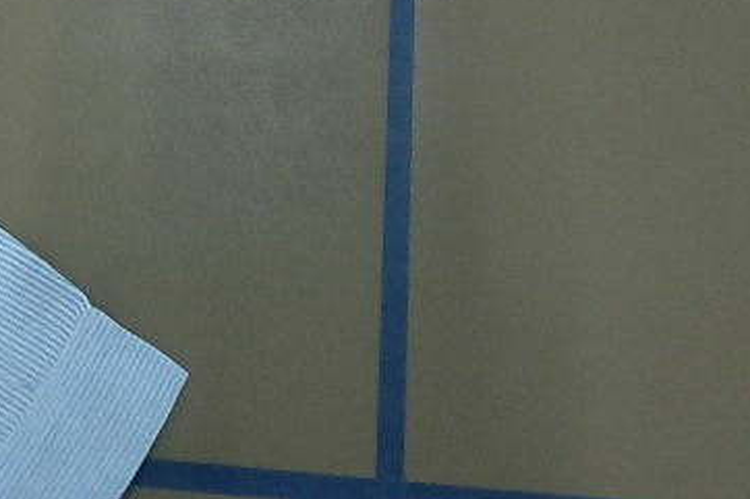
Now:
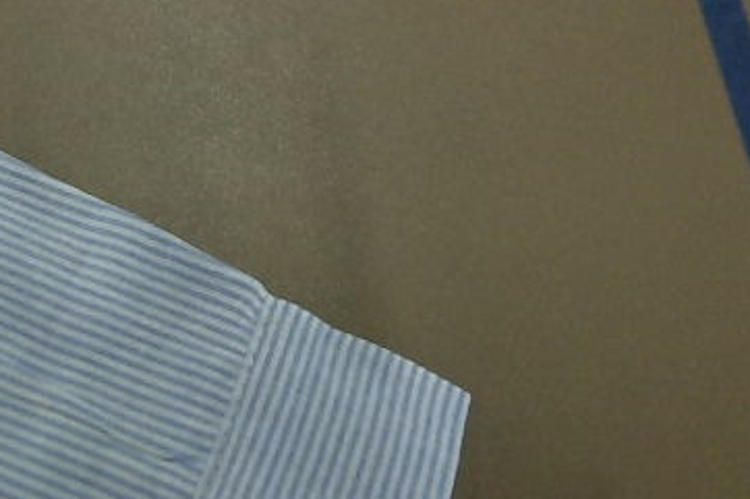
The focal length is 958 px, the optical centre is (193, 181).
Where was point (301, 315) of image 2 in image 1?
[104, 319]
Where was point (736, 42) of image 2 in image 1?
[397, 192]
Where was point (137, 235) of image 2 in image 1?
[26, 260]
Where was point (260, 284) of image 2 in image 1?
[86, 297]
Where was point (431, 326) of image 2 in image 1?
[175, 335]
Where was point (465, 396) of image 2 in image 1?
[184, 374]
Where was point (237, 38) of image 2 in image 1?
[105, 145]
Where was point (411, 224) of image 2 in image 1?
[178, 276]
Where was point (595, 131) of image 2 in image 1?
[297, 236]
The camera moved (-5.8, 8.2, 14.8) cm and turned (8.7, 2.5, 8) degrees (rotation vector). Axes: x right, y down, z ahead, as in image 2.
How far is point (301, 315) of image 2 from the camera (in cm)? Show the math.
Same point in image 1: (104, 319)
Lens distortion: small
Without the rotation = (104, 319) rotated by (-8.7, -2.5, -8) degrees = (89, 487)
Parallax in x = 89 - 301 = -212 px
Pixels from centre = 89 - 193 = -104 px
Depth = (focal length × move right - pixels from centre × move ahead) / parallax = (958 × (-5.8) - (-104) × 14.8) / (-212) = (-5556.4 - (-1539.2)) / (-212) = -4017.2 / (-212) = 18.9 cm
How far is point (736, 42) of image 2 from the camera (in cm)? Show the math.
Same point in image 1: (397, 192)
Lens distortion: small
Without the rotation = (397, 192) rotated by (-8.7, -2.5, -8) degrees = (365, 312)
Parallax in x = 365 - 736 = -371 px
Pixels from centre = 365 - 193 = 172 px
Depth = (focal length × move right - pixels from centre × move ahead) / parallax = (958 × (-5.8) - 172 × 14.8) / (-371) = (-5556.4 - 2545.6) / (-371) = -8102 / (-371) = 21.8 cm
